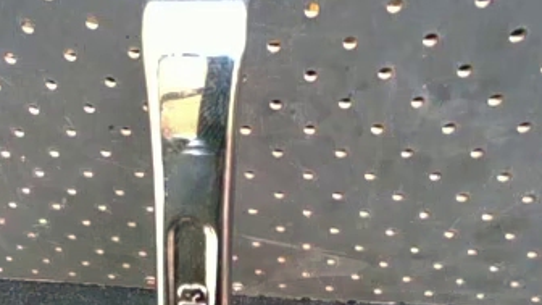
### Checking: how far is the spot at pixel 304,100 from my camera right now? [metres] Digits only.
0.211

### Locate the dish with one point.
Not in frame.

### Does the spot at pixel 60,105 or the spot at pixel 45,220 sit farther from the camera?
spot at pixel 45,220

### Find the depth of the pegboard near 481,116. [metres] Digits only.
0.212

